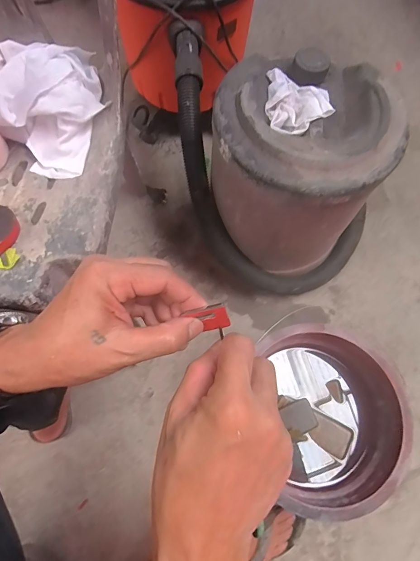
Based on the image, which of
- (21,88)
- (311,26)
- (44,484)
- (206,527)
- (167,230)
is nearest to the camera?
(206,527)

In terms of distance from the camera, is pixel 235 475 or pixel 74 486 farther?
pixel 74 486

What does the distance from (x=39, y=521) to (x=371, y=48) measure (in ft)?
4.96

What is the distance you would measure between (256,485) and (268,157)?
0.42 meters

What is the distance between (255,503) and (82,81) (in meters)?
0.50

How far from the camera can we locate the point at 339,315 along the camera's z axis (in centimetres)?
80.0

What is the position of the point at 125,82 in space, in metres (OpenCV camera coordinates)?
(-0.230, -0.538, 0.948)

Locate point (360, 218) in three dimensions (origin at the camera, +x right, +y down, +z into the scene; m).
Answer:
(0.360, -0.147, 0.831)

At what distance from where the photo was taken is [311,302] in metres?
0.81

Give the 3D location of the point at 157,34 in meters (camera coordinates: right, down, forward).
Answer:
(-0.102, -0.476, 0.676)

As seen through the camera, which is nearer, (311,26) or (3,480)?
(3,480)

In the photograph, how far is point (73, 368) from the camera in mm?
226

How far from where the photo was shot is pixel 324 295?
32.04 inches

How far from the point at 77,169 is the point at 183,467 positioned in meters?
0.40

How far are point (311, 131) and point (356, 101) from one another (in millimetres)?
115

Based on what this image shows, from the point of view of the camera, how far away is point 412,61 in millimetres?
1101

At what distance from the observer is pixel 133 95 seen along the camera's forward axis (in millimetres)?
976

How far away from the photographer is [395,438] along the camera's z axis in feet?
1.80

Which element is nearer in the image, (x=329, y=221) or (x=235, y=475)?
(x=235, y=475)

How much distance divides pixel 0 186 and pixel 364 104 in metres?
0.54

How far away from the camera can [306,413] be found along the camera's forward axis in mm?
588

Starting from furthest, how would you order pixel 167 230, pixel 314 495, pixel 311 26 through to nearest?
pixel 311 26 > pixel 167 230 > pixel 314 495

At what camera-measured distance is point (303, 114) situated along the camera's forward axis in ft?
1.67
